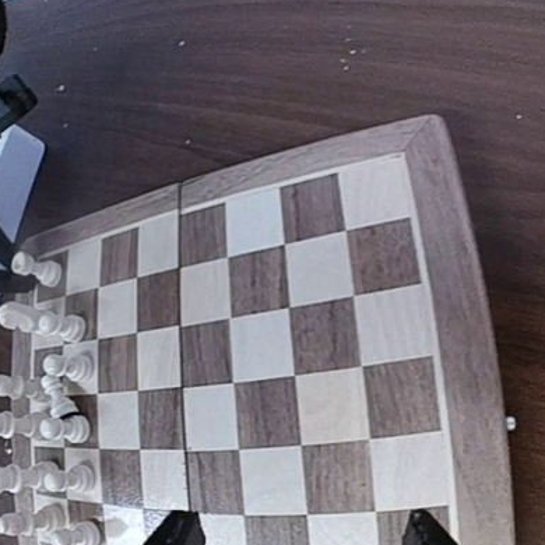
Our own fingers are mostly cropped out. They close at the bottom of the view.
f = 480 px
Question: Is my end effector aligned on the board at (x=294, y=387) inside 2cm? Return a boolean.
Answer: False

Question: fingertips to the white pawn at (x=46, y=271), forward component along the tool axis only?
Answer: 18.6cm.

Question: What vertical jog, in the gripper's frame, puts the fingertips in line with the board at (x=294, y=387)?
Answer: Down 3.6cm.

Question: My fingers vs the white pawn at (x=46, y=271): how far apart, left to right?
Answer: Left 15.4cm.

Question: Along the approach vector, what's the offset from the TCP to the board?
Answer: 10.5cm.

